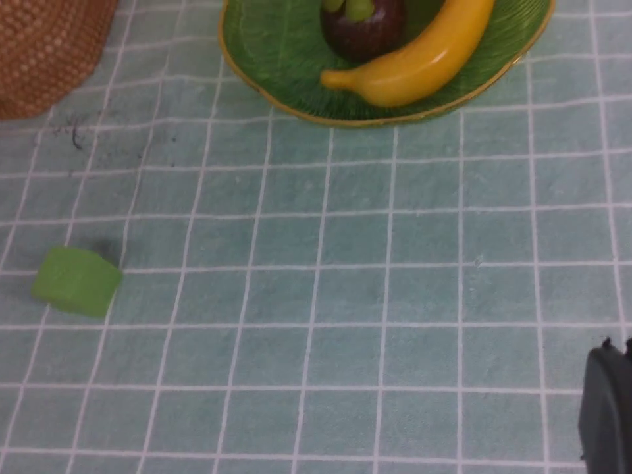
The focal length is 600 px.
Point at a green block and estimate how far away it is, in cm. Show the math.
Position in the image: (76, 281)
Edges: (63, 311), (90, 251)
Span in pixels = sqrt((90 - 63)^2 + (311 - 251)^2) = 66 px
True span ≈ 4.6 cm
Distance = focal length * true span / span in pixels = 600 * 4.6 / 66 = 41.8 cm
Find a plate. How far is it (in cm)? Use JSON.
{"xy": [271, 73], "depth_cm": 46.3}
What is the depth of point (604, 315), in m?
0.360
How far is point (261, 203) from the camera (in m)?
0.430
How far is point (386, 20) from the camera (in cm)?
41.7
